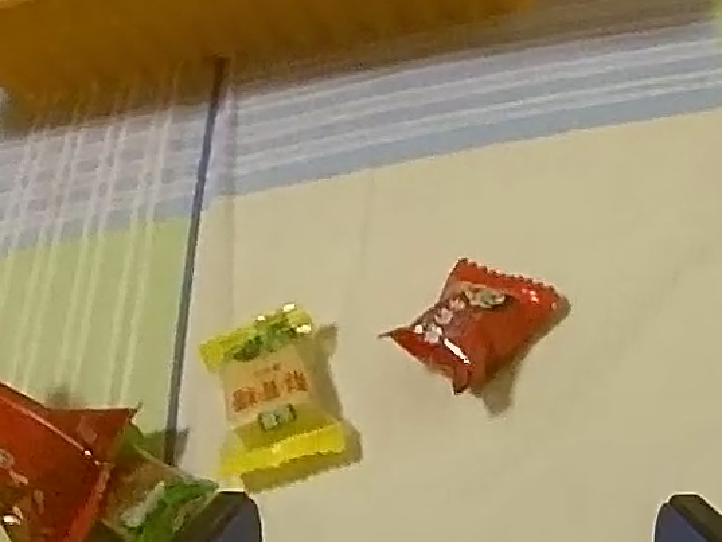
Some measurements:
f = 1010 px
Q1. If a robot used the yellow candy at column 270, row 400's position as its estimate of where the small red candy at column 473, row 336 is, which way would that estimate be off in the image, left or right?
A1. left

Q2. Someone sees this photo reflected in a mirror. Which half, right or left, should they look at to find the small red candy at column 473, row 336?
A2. left

